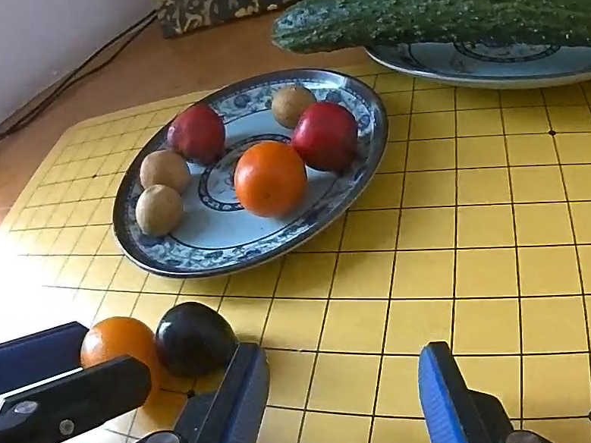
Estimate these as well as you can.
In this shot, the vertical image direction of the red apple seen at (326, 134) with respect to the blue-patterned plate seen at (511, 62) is down.
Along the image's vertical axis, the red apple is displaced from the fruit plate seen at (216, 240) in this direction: up.
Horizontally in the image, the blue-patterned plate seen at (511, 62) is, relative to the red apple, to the right.
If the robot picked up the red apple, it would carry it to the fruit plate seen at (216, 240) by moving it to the left in the frame.
